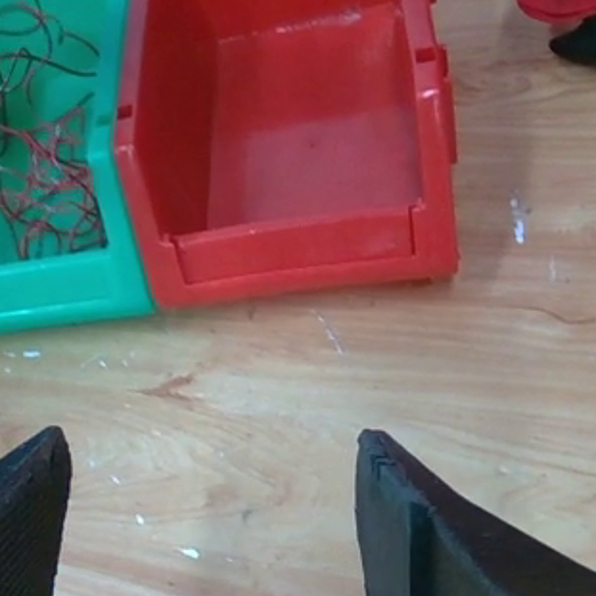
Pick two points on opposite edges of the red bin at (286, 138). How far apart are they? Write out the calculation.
True size ≈ 12.1 cm
Edges: (120, 106), (446, 71)
Size in pixels = √((446 − 120)² + (106 − 71)²) = 328 px
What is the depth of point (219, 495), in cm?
32.2
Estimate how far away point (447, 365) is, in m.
0.317
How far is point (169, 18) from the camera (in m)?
0.362
